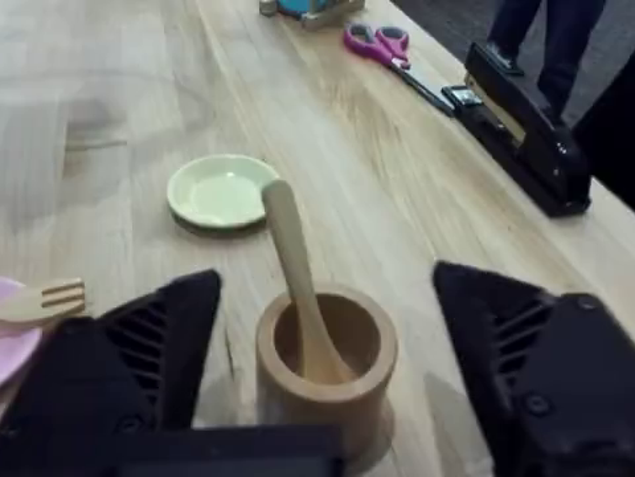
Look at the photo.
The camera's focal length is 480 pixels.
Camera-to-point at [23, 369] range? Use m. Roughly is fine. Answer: 0.24 m.
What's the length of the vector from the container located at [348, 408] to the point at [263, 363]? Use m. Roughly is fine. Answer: 0.04 m.
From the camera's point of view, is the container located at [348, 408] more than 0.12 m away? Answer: Yes.
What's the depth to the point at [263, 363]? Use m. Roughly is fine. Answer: 0.19 m.
